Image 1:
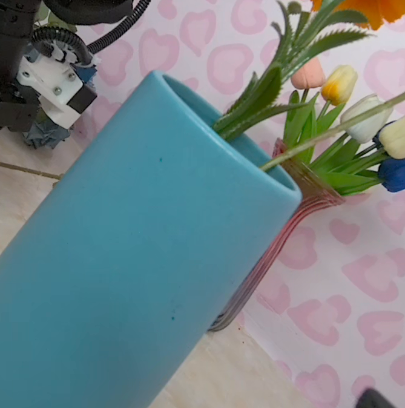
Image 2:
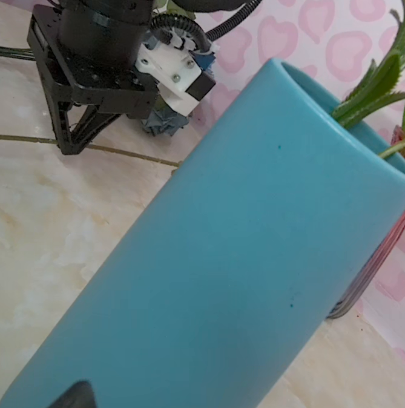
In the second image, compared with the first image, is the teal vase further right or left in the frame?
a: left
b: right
b: right
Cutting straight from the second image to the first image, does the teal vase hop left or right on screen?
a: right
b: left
b: left
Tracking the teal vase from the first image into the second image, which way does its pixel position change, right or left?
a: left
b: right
b: right
